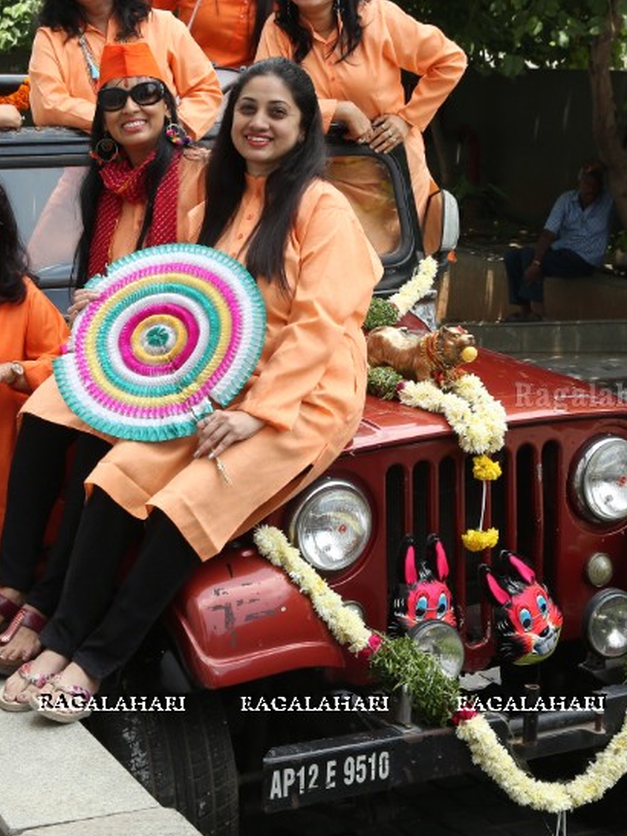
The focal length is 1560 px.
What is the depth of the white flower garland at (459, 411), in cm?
430.9
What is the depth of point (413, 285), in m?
5.348
